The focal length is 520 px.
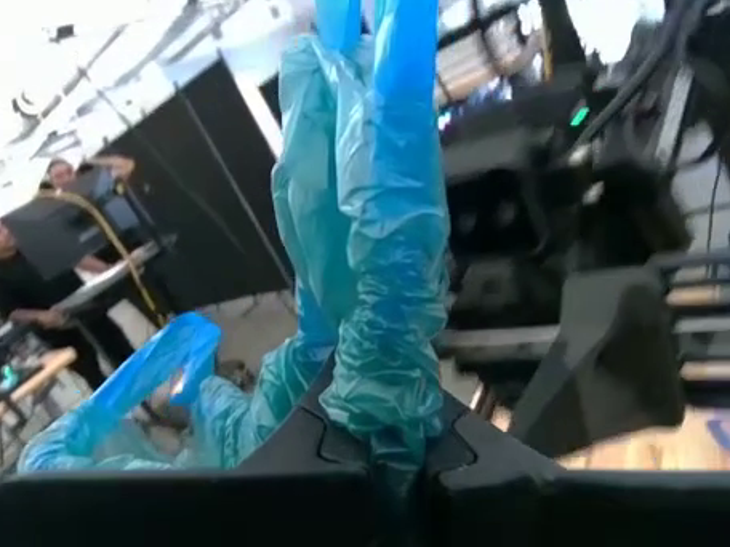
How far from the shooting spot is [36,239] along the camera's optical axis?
2.28 meters

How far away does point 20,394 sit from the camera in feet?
5.98

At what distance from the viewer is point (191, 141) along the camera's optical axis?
3.38 meters

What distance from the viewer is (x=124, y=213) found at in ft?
8.19

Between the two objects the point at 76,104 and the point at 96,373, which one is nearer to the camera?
the point at 96,373

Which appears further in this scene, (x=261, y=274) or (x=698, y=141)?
(x=261, y=274)

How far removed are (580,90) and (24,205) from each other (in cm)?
262.3

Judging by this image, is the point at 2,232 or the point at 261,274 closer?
the point at 2,232

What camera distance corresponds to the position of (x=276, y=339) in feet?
10.76

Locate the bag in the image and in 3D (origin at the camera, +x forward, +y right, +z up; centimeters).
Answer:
(362,224), at (8.4, -0.1, 0.8)

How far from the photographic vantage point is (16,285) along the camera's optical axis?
2.35 meters

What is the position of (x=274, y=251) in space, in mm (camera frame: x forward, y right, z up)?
(3603, -639, 151)

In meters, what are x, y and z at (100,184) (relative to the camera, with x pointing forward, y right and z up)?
(2.455, -1.304, 0.437)

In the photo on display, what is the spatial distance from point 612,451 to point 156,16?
419.8 cm

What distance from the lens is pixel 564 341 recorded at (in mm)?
175

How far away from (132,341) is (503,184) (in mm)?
2854

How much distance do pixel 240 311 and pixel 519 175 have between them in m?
3.90

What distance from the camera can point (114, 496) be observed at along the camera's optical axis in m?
0.03
